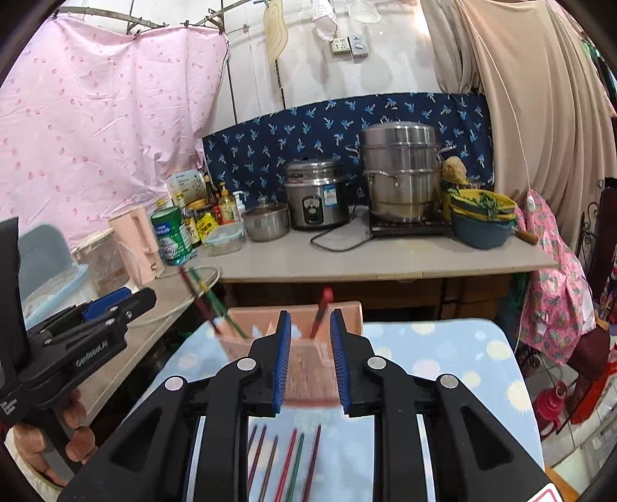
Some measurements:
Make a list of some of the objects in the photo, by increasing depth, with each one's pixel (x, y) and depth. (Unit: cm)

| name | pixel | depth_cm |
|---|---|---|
| blue plastic basin | [477, 234] | 57.2 |
| silver cooking pot | [402, 161] | 63.2 |
| green tin can | [171, 233] | 76.0 |
| clear plastic food container | [224, 239] | 80.2 |
| silver rice cooker | [315, 189] | 82.3 |
| silver cooking pot | [267, 221] | 85.9 |

